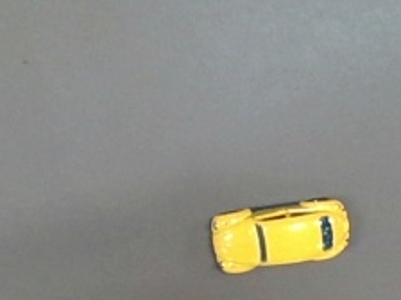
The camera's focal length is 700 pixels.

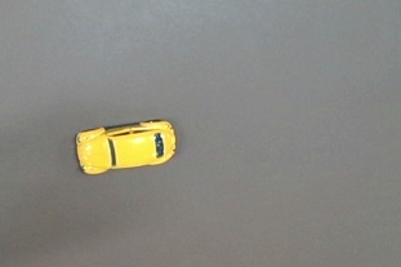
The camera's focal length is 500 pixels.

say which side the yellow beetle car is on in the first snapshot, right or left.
right

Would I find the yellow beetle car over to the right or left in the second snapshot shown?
left

